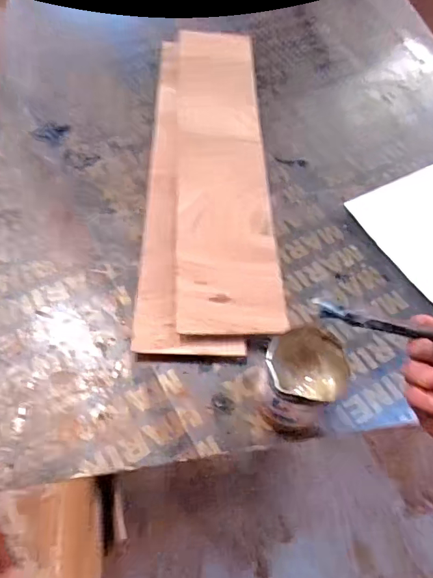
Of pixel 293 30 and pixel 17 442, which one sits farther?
pixel 293 30

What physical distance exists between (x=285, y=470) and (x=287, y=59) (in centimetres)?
99.4

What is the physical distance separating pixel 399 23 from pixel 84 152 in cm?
73.1

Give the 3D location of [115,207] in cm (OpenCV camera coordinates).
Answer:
(-15.1, -12.1, 68.2)

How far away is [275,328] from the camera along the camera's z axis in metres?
0.55

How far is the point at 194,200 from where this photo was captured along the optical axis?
679mm

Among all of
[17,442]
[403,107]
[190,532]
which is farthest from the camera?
[190,532]

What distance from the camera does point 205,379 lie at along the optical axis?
558 millimetres

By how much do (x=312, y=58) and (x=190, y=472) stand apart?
38.88 inches

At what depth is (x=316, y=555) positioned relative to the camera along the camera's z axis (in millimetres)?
1143

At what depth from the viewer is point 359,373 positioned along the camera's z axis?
576mm

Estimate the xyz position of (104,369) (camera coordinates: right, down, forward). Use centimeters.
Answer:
(-13.6, 9.8, 55.8)

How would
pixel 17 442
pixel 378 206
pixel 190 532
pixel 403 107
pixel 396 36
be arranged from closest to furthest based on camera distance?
pixel 17 442
pixel 378 206
pixel 403 107
pixel 396 36
pixel 190 532

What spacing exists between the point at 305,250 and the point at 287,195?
0.11m

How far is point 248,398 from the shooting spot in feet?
1.82

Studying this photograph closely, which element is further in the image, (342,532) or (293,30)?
(342,532)

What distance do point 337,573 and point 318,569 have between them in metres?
0.05

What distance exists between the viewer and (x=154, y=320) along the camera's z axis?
57.8 cm

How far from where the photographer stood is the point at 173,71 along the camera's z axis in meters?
0.83

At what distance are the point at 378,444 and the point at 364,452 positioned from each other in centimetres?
4.3

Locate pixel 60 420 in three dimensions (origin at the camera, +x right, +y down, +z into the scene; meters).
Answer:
(-0.179, 0.151, 0.523)

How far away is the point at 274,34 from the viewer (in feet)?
2.98

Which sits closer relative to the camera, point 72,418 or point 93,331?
point 72,418
